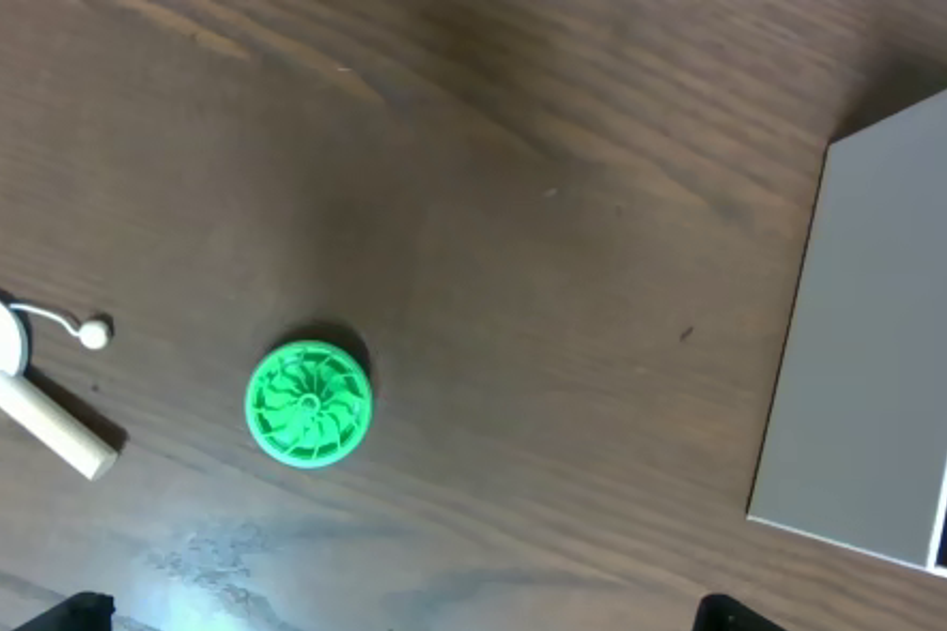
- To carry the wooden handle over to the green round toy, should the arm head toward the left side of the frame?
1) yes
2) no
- 2
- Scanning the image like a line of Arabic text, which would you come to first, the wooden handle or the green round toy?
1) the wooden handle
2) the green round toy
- 2
